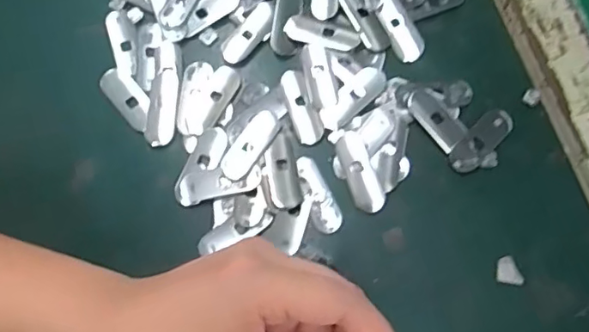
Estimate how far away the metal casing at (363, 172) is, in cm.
35.5
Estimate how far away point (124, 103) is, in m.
0.373
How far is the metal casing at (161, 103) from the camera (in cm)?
37.0
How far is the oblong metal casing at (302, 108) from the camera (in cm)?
36.9
